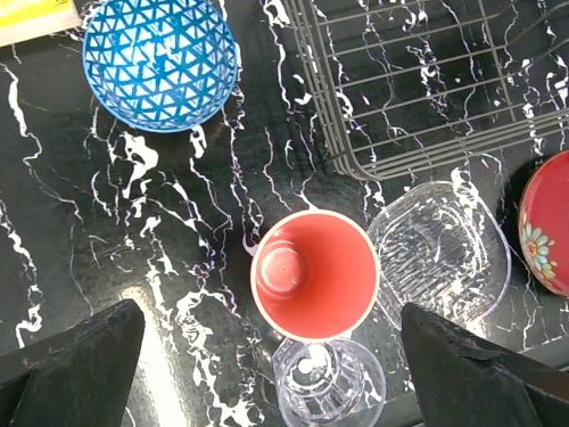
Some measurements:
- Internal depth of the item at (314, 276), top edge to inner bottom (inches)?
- 4.9 inches
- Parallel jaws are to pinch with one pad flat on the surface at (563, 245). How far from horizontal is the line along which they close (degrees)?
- 88 deg
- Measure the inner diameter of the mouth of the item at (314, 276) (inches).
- 3.1 inches
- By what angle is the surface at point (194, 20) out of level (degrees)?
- 71 deg
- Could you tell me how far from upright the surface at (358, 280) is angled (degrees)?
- 8 deg
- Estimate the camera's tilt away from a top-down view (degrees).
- 12 deg
